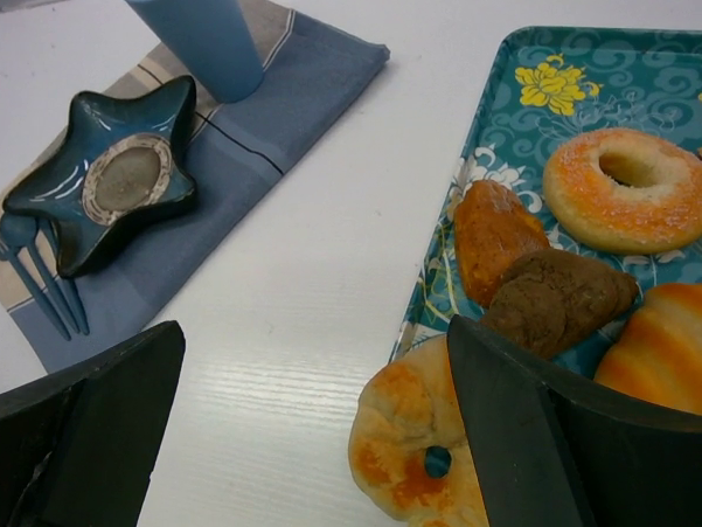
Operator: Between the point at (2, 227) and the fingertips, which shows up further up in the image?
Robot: In the image, the point at (2, 227) appears further up.
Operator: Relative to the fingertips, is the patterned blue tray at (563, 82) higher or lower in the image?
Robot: The patterned blue tray at (563, 82) is higher in the image.
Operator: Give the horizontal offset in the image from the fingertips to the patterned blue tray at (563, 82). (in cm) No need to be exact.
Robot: 19 cm right or so.
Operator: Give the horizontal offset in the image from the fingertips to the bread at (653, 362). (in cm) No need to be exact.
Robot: 17 cm right or so.
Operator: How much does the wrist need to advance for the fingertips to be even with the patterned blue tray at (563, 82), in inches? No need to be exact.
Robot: About 10 in.
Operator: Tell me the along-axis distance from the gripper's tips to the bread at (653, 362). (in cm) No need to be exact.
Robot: Around 3 cm to go.
